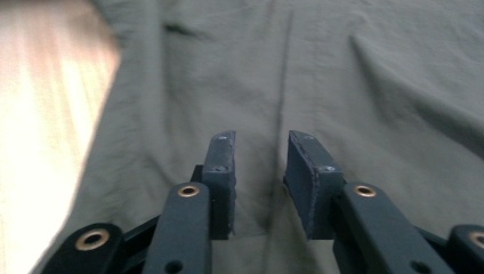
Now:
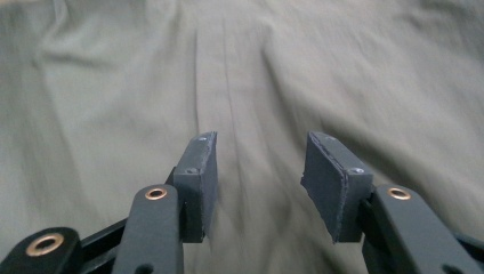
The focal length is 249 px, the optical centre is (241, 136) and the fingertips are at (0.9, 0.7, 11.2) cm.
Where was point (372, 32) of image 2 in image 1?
[474, 26]
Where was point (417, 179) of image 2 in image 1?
out of view
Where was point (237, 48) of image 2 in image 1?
[328, 32]
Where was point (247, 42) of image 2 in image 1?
[338, 27]
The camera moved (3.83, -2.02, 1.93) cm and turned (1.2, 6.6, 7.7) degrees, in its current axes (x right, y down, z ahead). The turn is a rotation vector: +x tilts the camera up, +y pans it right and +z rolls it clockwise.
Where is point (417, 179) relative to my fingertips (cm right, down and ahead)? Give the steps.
Same point in image 1: out of view, so can't triangulate
Depth by eye ≈ 12.5 cm
Right of the camera = (x - centre x) · depth / focal length = (417 - 241) · 12.5 / 249 = 8.8 cm
Down from the camera = (y - centre y) · depth / focal length = (179 - 136) · 12.5 / 249 = 2.2 cm
From the fingertips = (right, down, depth) - fingertips = (8.8, 2.2, 12.5) - (0.9, 0.7, 11.2) = (7.9, 1.5, 1.3) cm
Between the fingers? no
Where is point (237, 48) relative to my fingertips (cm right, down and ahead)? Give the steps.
Same point in image 1: (328, 32)
Lens distortion: small
Corrected for the turn = (328, 32) rotated by (-1.2, -6.6, -7.7) degrees = (283, 33)
Disparity in x = 283 - 237 = 46 px
Pixels from centre = 283 - 241 = 42 px
Depth = (focal length · move right - pixels from centre · move ahead) / disparity = (249 · 3.83 - 42 · 1.93) / 46 = (953.67 - 81.06) / 46 = 872.61 / 46 = 19.0 cm
Right of the camera = (x - centre x) · depth / focal length = (237 - 241) · 19.0 / 249 = -0.3 cm
Down from the camera = (y - centre y) · depth / focal length = (48 - 136) · 19.0 / 249 = -6.7 cm
From the fingertips = (right, down, depth) - fingertips = (-0.3, -6.7, 19.0) - (0.9, 0.7, 11.2) = (-1.2, -7.4, 7.8) cm
Between the fingers? no
